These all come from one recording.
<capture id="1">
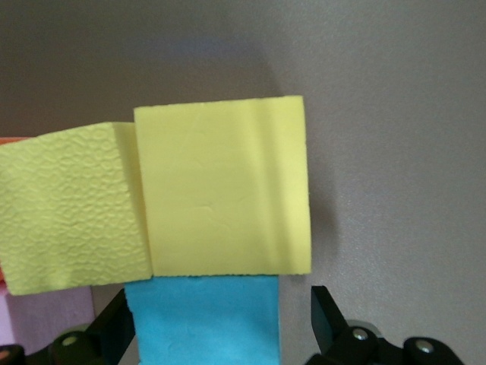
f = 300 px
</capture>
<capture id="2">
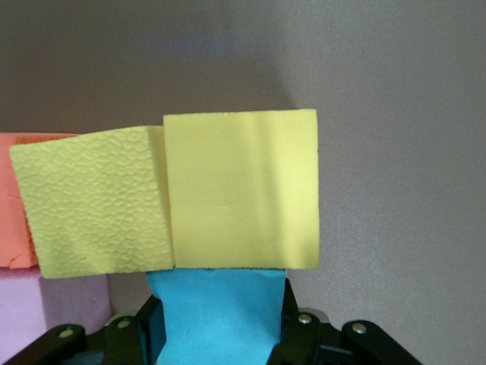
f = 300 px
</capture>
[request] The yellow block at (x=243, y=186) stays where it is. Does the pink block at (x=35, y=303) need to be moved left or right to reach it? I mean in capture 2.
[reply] Right
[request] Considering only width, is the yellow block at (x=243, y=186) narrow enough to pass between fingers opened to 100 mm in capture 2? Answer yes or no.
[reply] Yes
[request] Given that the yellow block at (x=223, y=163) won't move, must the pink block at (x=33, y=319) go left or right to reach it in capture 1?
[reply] Right
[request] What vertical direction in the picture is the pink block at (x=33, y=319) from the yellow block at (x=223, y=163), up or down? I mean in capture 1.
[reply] Down
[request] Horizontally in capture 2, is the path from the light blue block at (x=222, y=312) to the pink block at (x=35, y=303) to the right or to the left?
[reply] Left
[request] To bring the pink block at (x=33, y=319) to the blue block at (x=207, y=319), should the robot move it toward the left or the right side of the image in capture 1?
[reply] Right
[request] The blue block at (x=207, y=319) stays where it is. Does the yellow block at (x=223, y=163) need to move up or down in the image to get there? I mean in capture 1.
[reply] Down
